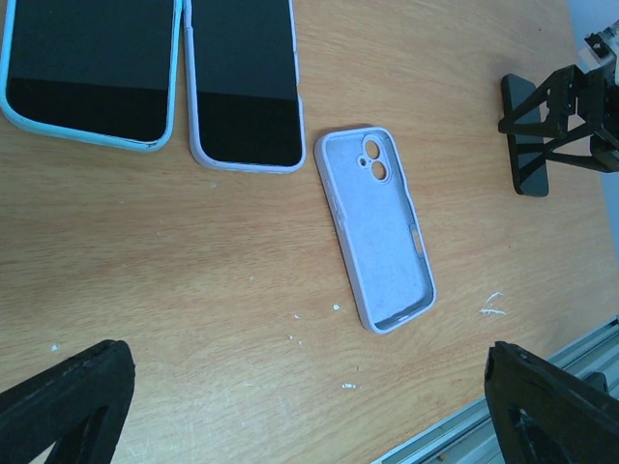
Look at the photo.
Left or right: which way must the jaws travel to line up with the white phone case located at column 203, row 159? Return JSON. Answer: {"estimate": "left"}
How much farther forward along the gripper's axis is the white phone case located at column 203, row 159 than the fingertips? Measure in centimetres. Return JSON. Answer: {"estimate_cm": 14}
